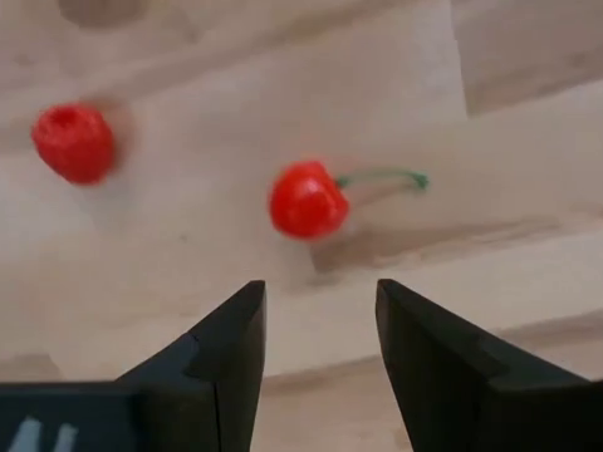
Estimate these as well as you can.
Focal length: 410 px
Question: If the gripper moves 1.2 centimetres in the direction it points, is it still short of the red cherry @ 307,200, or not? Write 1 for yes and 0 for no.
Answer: 1

